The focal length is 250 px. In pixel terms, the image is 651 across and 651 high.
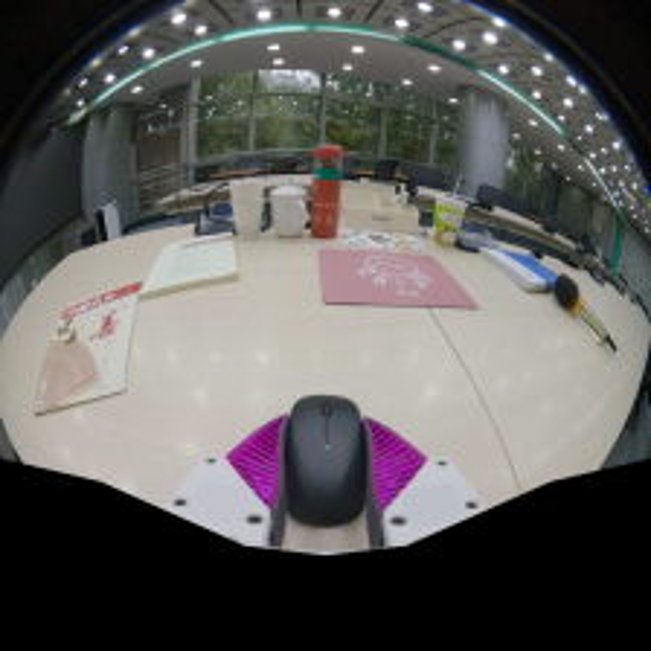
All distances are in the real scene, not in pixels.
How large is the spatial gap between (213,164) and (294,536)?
5549mm

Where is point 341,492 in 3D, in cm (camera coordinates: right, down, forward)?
(0.9, 9.4, 12.0)

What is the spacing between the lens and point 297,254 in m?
0.488

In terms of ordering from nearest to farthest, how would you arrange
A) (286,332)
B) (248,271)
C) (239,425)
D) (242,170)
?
(239,425) → (286,332) → (248,271) → (242,170)

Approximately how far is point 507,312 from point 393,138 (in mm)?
5672

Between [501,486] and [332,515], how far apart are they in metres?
0.153

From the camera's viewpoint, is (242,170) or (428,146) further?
(428,146)

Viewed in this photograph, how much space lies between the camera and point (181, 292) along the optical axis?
0.364m

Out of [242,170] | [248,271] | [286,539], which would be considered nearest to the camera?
[286,539]

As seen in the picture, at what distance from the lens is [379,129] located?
407.6cm

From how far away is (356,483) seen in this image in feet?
0.409

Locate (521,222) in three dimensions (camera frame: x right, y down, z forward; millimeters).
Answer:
(1875, -980, 1720)

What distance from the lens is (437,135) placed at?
4.128m

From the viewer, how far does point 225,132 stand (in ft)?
11.801

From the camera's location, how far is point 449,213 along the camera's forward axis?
0.526 metres

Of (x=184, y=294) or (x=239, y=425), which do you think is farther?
(x=184, y=294)

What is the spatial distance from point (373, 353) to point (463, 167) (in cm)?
457.1

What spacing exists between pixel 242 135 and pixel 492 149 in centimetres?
456.1

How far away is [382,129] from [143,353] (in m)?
5.813

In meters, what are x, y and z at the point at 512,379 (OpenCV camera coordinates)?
(0.231, 0.067, 0.245)

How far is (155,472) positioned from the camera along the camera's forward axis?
5.68 inches

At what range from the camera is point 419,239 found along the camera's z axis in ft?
2.064
